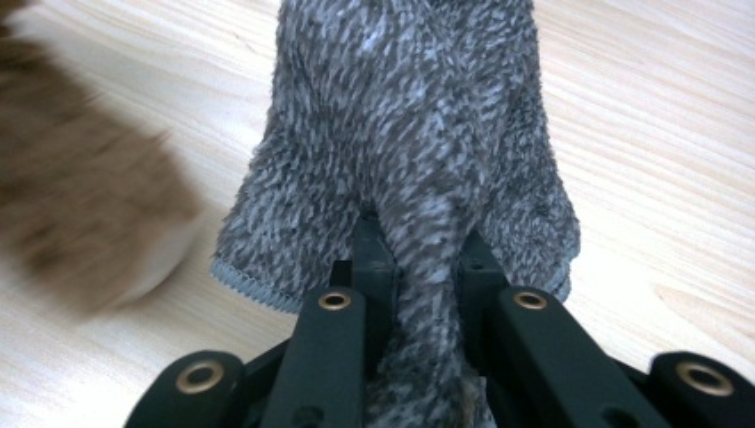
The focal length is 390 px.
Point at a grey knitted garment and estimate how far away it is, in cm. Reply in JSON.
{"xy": [406, 132], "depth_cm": 8.5}
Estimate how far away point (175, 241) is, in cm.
19.8
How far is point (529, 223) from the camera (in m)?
0.129
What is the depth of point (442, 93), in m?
0.085
